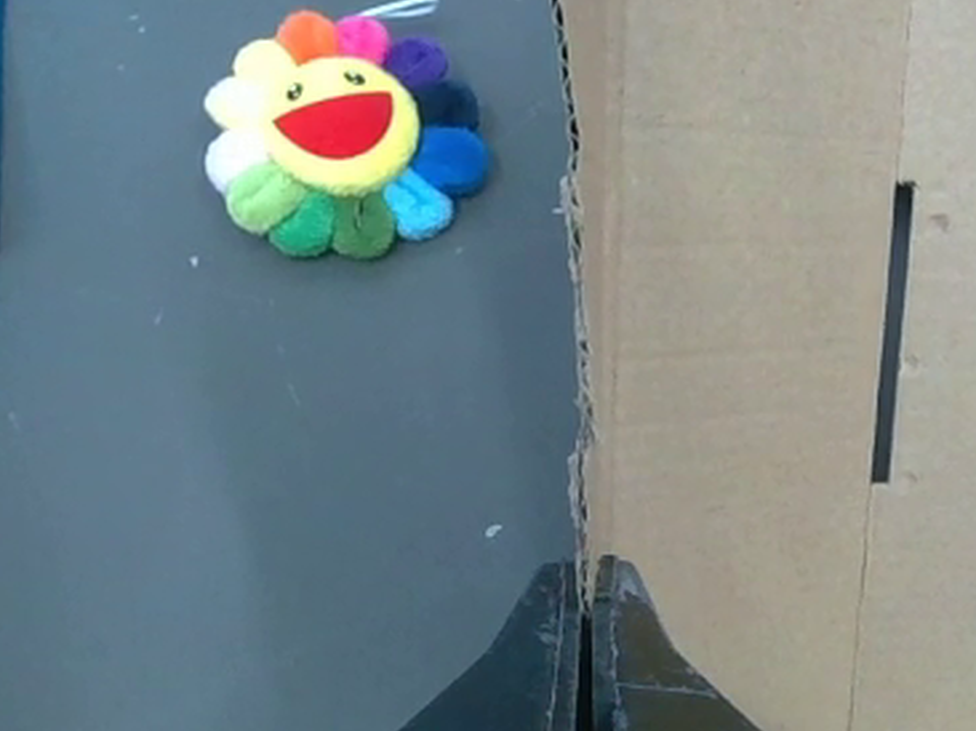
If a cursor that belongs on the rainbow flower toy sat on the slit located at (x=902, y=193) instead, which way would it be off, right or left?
Right

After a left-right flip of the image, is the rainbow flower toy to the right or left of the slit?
Right

